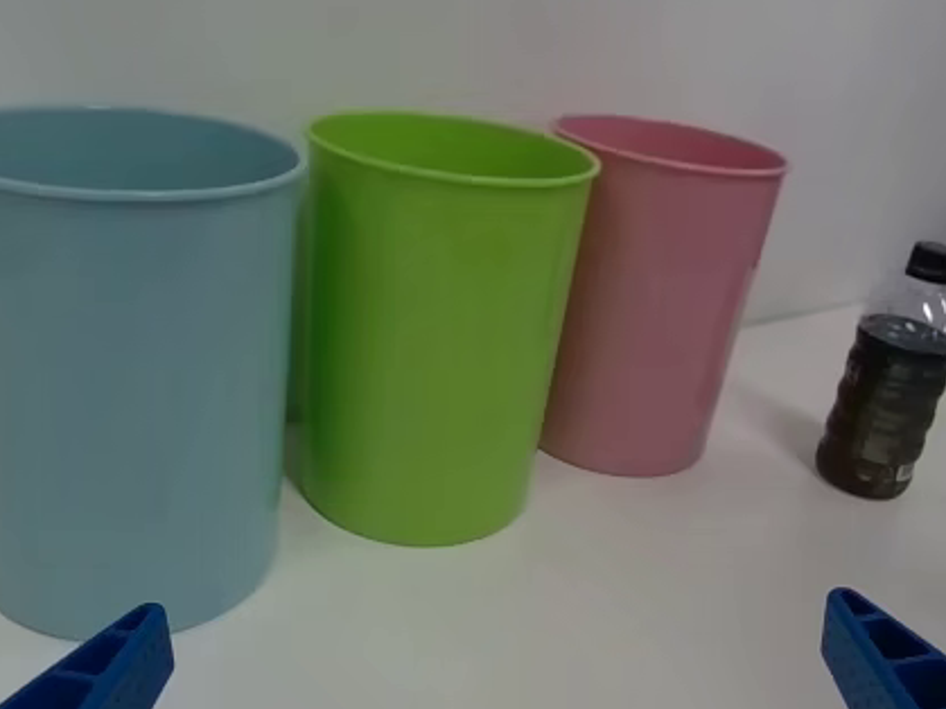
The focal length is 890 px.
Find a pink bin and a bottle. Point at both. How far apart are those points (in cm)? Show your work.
Pink bin: at (671, 244), depth: about 53.9 cm
Bottle: at (904, 351), depth: about 59.3 cm
Offset across the image: about 17.8 cm
Depth offset = 59.3 - 53.9 = 5.4 cm
Straight-line distance = sqrt(offset across the image^2 + depth offset^2) = sqrt(17.8^2 + 5.4^2) = 18.6 cm
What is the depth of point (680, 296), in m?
0.56
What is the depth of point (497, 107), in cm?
62.6
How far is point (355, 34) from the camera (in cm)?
54.0
